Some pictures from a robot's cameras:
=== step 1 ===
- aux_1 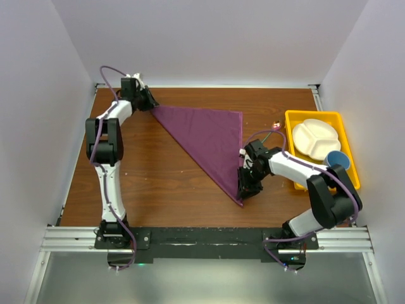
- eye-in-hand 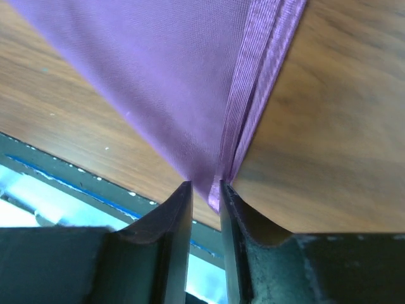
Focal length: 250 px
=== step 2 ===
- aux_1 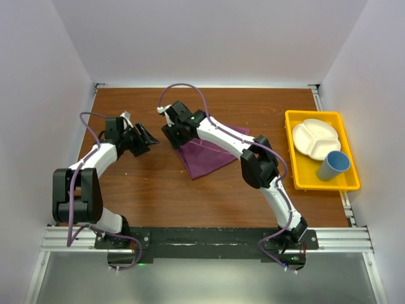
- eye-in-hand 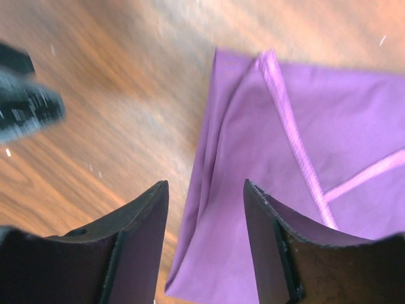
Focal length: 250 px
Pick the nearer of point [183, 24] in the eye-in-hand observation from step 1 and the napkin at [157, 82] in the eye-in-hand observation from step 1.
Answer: Looking at point [183, 24] in the eye-in-hand observation from step 1 and the napkin at [157, 82] in the eye-in-hand observation from step 1, what sits nearer the lens is point [183, 24] in the eye-in-hand observation from step 1.
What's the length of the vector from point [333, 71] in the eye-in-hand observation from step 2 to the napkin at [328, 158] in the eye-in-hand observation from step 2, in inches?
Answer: The Euclidean distance from point [333, 71] in the eye-in-hand observation from step 2 to the napkin at [328, 158] in the eye-in-hand observation from step 2 measures 2.6 inches.
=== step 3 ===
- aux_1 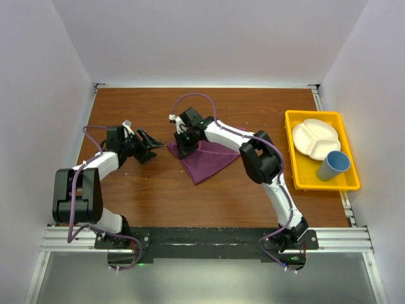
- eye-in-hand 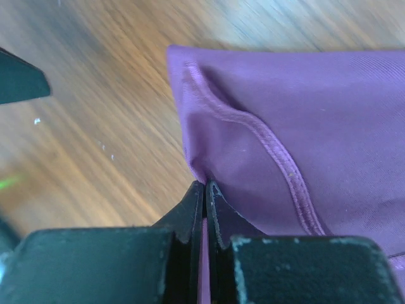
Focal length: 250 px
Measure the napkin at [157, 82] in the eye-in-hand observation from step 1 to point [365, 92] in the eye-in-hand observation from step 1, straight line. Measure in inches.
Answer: From the napkin at [157, 82] in the eye-in-hand observation from step 1 to point [365, 92] in the eye-in-hand observation from step 1 it is 3.2 inches.
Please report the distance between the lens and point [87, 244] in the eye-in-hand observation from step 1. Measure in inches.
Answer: Relative to the camera, point [87, 244] in the eye-in-hand observation from step 1 sits at a depth of 1.3 inches.
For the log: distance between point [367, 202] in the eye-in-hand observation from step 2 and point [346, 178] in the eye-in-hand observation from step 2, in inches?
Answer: Going straight from point [367, 202] in the eye-in-hand observation from step 2 to point [346, 178] in the eye-in-hand observation from step 2 covers 1.2 inches.
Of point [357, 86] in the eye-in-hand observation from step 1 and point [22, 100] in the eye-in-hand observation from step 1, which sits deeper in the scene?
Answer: When point [357, 86] in the eye-in-hand observation from step 1 and point [22, 100] in the eye-in-hand observation from step 1 are compared by camera distance, the farther is point [22, 100] in the eye-in-hand observation from step 1.
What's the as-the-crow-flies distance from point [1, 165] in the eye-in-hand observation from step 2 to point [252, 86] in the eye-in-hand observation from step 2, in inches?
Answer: As the crow flies, point [1, 165] in the eye-in-hand observation from step 2 to point [252, 86] in the eye-in-hand observation from step 2 is 9.2 inches.
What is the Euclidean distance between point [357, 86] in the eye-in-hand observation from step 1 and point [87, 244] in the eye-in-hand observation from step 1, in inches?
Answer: The straight-line distance between point [357, 86] in the eye-in-hand observation from step 1 and point [87, 244] in the eye-in-hand observation from step 1 is 3.4 inches.
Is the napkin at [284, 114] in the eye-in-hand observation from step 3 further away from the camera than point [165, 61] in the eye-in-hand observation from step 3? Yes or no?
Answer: no
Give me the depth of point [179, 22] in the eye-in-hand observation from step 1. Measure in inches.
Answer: The estimated depth of point [179, 22] in the eye-in-hand observation from step 1 from the camera is 3.4 inches.
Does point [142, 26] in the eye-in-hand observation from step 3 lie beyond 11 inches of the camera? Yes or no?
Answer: no
